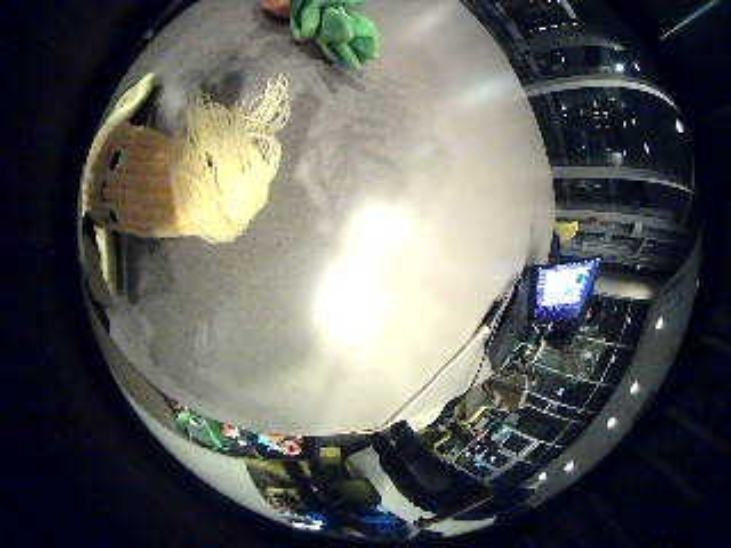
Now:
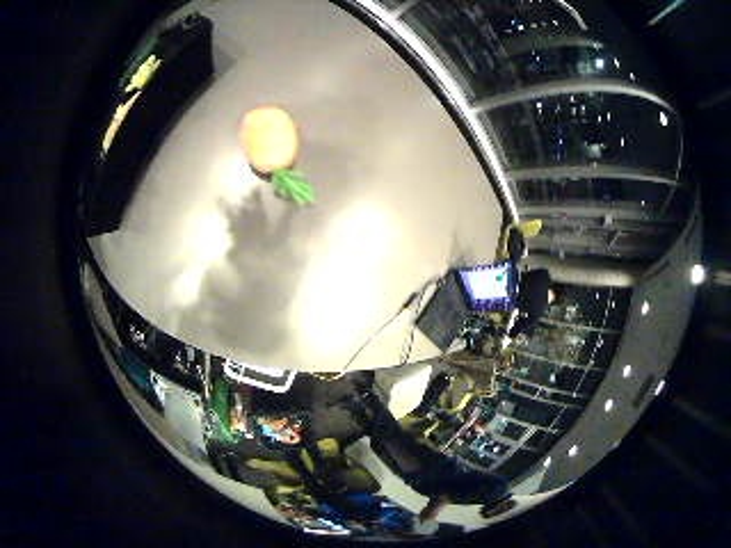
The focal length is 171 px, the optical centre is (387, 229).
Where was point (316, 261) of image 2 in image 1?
[358, 223]
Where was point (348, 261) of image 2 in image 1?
[427, 234]
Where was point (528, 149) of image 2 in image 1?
[563, 146]
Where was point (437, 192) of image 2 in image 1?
[521, 155]
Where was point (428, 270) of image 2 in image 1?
[511, 265]
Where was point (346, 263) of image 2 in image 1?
[422, 239]
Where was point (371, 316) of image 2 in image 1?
[443, 344]
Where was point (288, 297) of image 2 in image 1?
[275, 320]
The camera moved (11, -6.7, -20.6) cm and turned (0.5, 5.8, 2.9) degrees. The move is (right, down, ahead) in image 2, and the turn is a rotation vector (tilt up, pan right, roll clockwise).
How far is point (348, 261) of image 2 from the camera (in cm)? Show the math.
Same point in image 1: (427, 234)
Lens distortion: small
With the camera's turn undone = (427, 234) rotated by (-0.5, -5.8, -2.9) degrees = (409, 234)
Disparity in x = 409 - 348 = 61 px
Pixels from centre = 409 - 387 = 22 px
Depth = (focal length * move right - pixels from centre * move ahead) / disparity = (171 * 11 - 22 * (-20.6)) / 61 = (1881 - (-453.2)) / 61 = 2334.2 / 61 = 38.3 cm
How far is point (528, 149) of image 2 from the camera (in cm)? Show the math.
Same point in image 1: (563, 146)
Lens distortion: too large to triangulate
Depth ~ 198.5 cm
